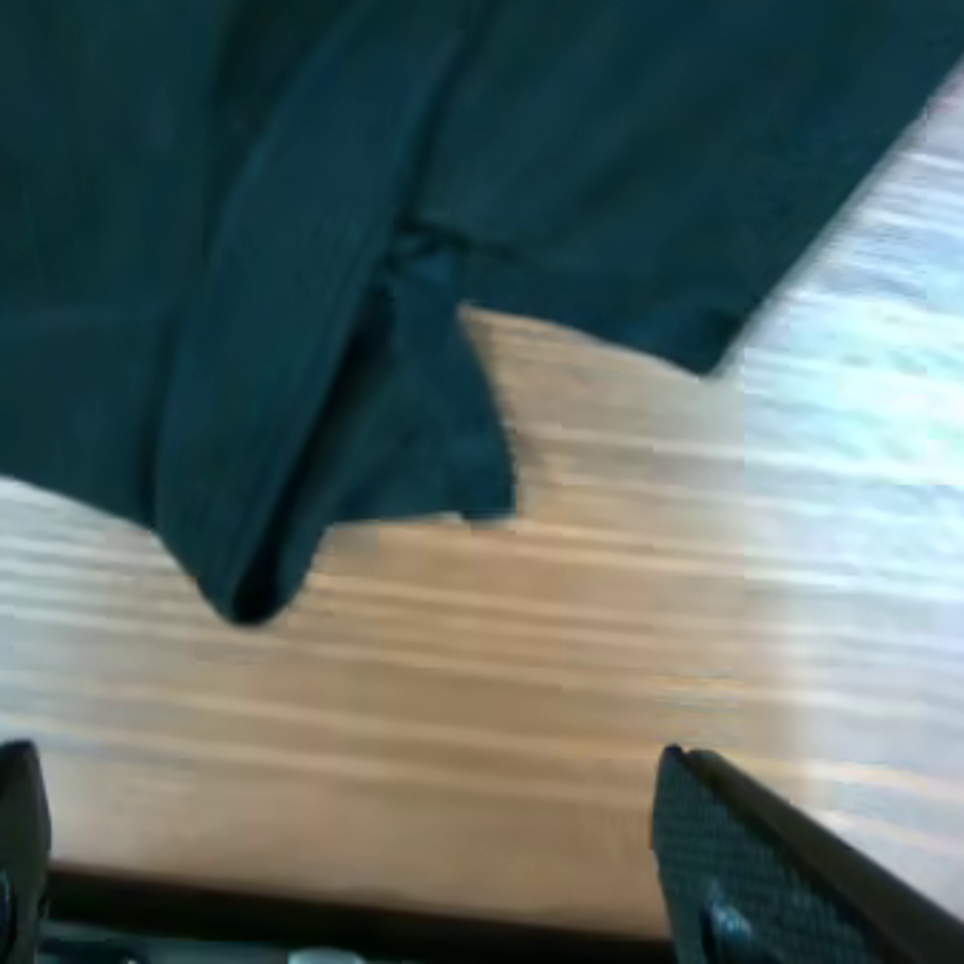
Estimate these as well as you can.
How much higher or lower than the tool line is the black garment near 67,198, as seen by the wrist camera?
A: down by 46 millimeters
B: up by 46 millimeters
B
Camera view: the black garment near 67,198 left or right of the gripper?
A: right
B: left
B
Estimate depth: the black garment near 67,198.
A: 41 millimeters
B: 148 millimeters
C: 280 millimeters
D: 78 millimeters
B
